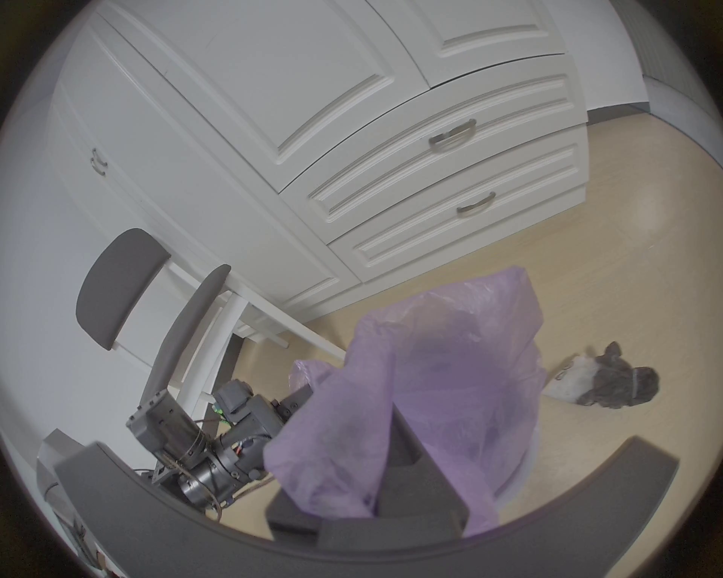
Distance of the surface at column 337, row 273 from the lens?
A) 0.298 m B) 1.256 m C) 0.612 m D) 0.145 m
C)
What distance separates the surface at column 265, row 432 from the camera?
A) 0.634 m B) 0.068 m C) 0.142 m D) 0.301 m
C)
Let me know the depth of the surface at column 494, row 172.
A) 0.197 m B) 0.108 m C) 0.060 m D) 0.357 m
D)
